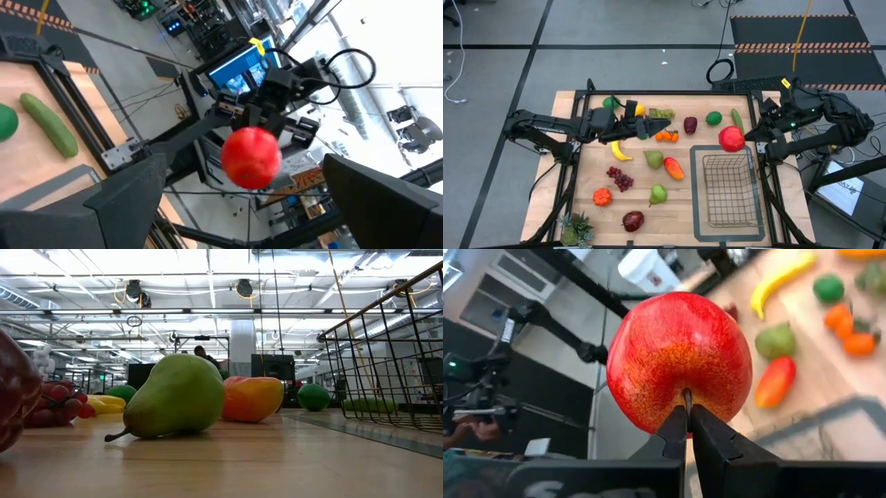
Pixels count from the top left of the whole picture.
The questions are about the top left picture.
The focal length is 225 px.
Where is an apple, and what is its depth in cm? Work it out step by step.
Location: (252, 157)
Endpoints: (251, 126), (251, 189)
Span in pixels = 189 - 126 = 63 px
Physical span: about 7.9 cm
Depth = focal length * physical span / span in pixels = 225 * 7.9 / 63 = 28.2 cm
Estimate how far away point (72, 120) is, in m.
0.572
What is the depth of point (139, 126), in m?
2.534
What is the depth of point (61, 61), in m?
0.622
